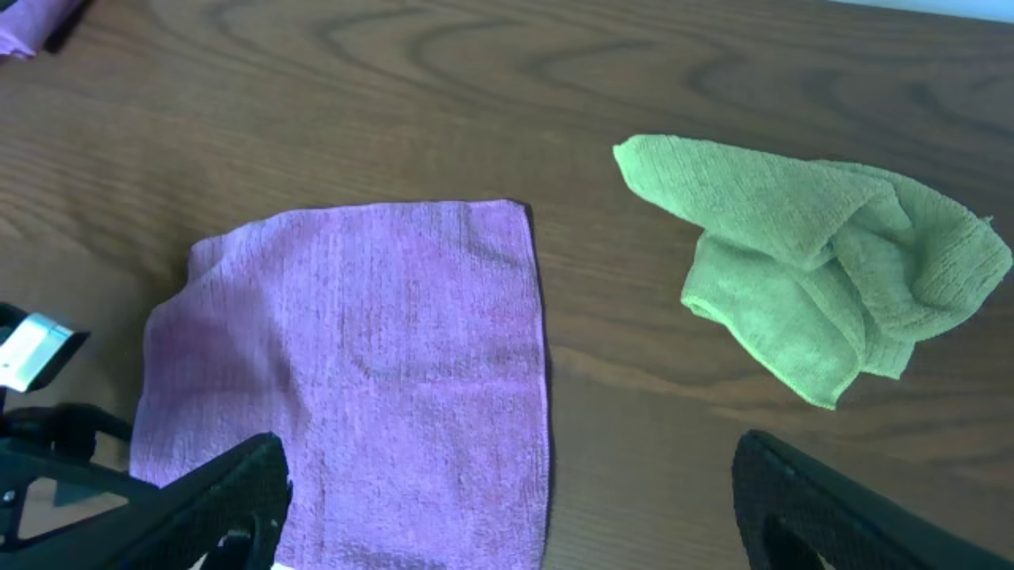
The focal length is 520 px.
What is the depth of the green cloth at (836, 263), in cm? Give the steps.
Actual size: about 20.8 cm
Edges: (674, 136), (928, 336)
Size in the image = sqrt((928 - 674)^2 + (336 - 136)^2) = 323 px
Depth = focal length * actual size / size in the image = 520 * 20.8 / 323 = 33.5 cm
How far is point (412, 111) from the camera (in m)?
0.44
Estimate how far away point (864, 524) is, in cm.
6.2
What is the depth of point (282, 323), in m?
0.41
